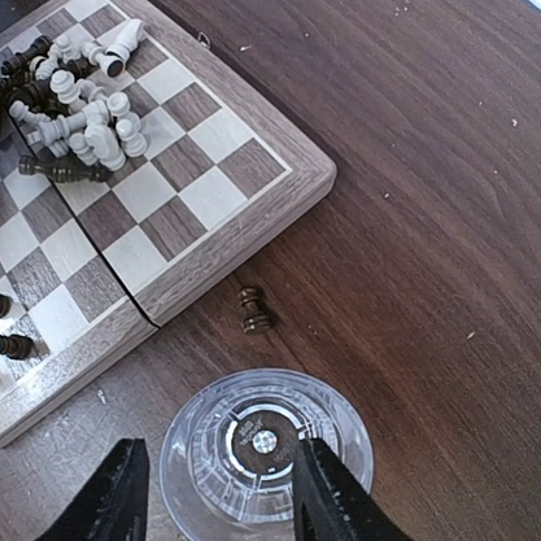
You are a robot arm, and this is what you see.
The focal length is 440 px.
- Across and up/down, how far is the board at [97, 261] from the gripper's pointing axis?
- 70 millimeters left, 34 millimeters down
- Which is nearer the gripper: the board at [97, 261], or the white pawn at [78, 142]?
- The board
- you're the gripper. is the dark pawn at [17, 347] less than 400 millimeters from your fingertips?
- Yes
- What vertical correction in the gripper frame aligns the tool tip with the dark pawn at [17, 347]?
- 70 millimeters down
